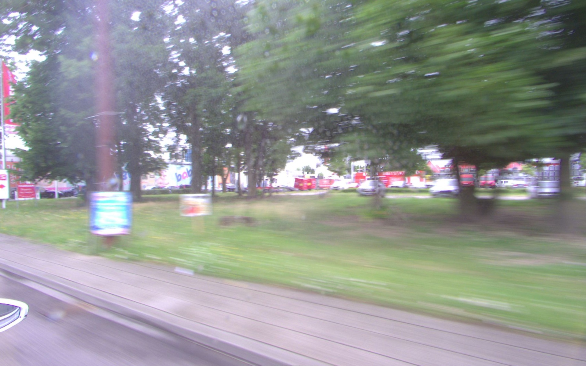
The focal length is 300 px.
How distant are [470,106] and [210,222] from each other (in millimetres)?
7376

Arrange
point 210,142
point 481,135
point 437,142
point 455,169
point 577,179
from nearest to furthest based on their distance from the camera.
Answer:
point 481,135, point 437,142, point 577,179, point 455,169, point 210,142

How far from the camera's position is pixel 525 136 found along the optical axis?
5772 millimetres

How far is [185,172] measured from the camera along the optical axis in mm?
75128

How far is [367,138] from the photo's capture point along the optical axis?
20.8ft

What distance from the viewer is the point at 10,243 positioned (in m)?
7.77

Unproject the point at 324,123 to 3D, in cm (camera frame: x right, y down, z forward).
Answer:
(87, -174, 832)

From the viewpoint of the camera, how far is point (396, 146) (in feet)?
21.9

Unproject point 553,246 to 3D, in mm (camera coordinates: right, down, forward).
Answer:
(5565, 1190, 6404)

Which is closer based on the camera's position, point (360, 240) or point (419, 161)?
point (419, 161)

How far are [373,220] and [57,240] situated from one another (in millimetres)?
8476

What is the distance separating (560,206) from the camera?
22.9ft

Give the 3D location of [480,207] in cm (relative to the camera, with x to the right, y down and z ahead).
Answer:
(710, 68, 1139)

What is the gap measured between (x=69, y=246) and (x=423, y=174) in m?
13.3

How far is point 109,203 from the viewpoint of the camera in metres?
6.23

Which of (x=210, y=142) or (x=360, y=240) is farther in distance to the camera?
(x=210, y=142)

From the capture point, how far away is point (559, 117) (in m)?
6.08

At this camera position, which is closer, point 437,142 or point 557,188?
point 437,142

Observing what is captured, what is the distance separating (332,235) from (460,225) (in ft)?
14.1

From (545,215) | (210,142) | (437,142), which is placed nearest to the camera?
(437,142)

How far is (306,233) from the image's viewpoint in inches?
326

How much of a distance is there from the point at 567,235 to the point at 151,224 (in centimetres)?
1044

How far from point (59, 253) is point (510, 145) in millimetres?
9538
